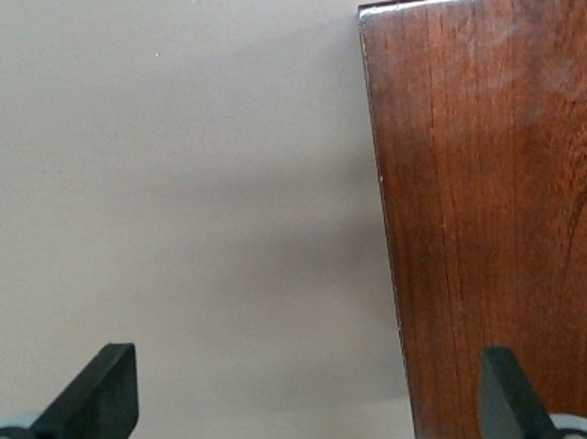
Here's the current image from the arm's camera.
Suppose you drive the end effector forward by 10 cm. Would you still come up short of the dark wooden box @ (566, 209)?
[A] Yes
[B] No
A

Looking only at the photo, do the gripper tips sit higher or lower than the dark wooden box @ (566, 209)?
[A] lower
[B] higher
A

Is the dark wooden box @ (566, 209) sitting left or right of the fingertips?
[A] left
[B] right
B

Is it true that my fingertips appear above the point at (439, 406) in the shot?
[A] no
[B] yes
B

